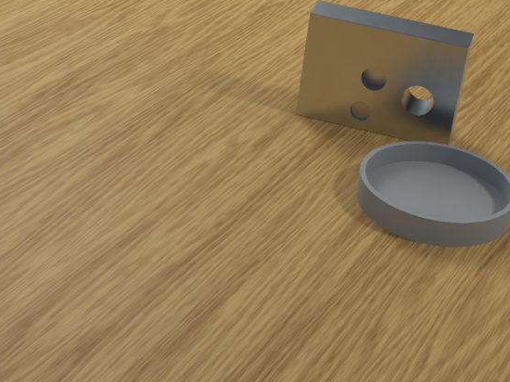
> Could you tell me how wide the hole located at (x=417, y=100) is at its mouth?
Approx. 21 millimetres.
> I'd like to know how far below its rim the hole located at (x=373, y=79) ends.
Approx. 9 millimetres.
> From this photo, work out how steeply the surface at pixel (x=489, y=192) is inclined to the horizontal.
Approx. 0°.
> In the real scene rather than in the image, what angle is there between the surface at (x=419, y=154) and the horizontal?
Approx. 89°.
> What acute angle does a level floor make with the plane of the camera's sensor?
Approx. 59°.
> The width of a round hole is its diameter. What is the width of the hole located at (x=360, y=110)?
Approx. 14 millimetres.
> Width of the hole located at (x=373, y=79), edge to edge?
Approx. 16 millimetres.
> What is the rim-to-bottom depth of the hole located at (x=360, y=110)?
Approx. 4 millimetres.
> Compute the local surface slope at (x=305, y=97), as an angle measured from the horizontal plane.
Approx. 90°.
